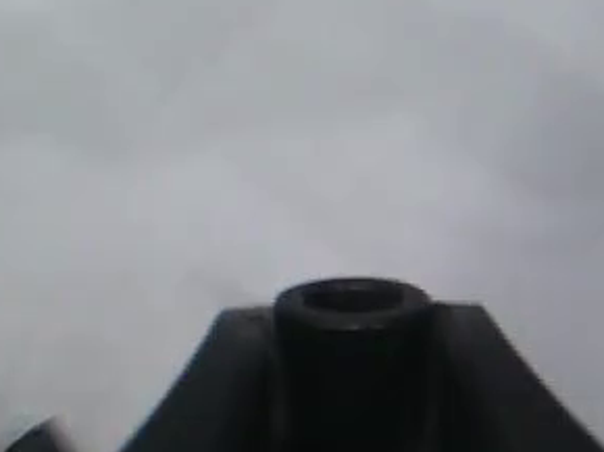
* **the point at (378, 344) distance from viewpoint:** 11 cm
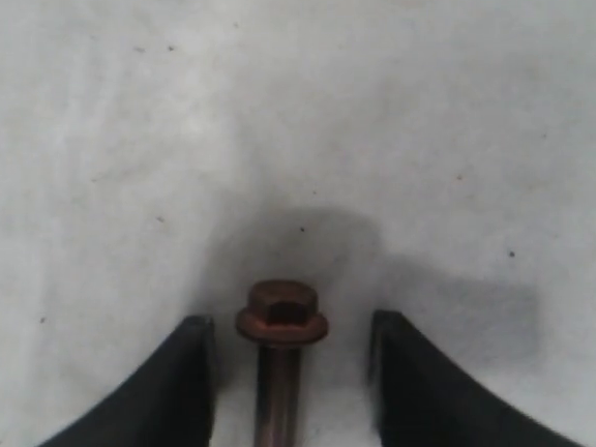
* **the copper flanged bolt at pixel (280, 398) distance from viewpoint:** 12 cm
